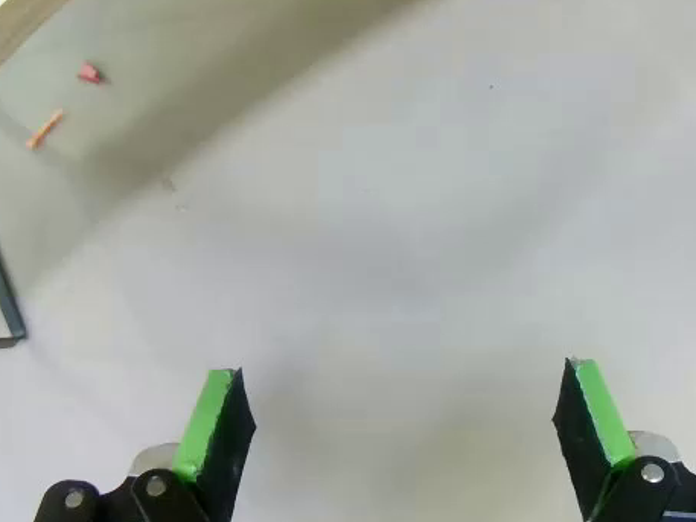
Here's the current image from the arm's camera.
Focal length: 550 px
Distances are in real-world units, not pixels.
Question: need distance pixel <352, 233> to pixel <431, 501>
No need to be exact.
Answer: ~12 centimetres

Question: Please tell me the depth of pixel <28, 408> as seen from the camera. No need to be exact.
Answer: ~27 centimetres

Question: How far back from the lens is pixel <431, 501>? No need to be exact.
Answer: ~23 centimetres

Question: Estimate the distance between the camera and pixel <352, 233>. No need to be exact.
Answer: ~24 centimetres

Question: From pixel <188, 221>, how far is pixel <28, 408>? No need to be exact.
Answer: ~15 centimetres

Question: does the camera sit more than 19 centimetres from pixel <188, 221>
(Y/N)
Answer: Y

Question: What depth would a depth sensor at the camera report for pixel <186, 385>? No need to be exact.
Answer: ~25 centimetres

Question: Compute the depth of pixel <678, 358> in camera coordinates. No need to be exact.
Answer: ~21 centimetres

